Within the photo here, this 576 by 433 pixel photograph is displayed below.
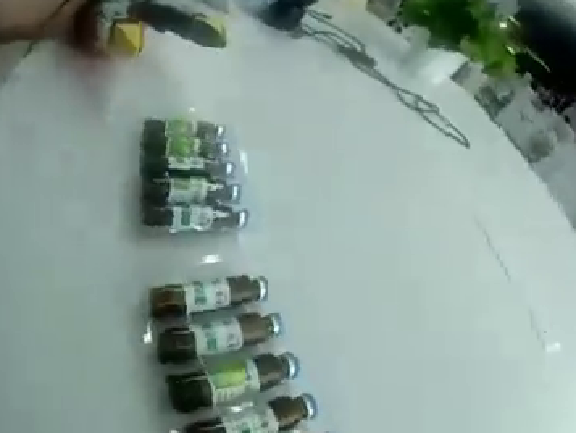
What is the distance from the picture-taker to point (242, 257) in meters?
0.223

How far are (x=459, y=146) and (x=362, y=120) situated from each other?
0.824ft

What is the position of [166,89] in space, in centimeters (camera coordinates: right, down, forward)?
(-12.9, -14.1, 33.5)

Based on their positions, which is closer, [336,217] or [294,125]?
[336,217]

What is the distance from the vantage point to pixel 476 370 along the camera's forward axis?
233mm

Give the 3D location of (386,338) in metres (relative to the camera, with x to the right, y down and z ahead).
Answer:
(0.069, 0.084, 0.221)

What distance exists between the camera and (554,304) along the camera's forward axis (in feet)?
1.214

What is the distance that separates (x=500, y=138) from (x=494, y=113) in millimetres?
3204

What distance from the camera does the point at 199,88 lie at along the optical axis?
14.11 inches

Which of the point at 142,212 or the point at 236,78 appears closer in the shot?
the point at 142,212

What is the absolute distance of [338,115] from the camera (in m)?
0.434

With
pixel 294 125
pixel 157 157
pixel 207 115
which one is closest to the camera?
pixel 157 157

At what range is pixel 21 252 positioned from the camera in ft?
0.538

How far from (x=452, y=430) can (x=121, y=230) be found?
0.266 meters

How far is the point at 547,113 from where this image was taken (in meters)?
3.007

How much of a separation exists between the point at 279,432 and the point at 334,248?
0.147 meters

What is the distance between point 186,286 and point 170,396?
0.059 m

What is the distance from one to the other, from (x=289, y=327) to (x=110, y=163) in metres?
0.181

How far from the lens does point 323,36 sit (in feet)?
2.381

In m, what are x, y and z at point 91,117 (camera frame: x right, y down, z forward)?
(-0.177, -0.099, 0.267)

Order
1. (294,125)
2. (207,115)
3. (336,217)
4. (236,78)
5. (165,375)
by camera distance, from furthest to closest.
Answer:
(236,78) > (294,125) > (207,115) > (336,217) > (165,375)

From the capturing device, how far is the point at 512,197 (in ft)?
1.797

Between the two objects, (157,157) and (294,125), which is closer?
(157,157)
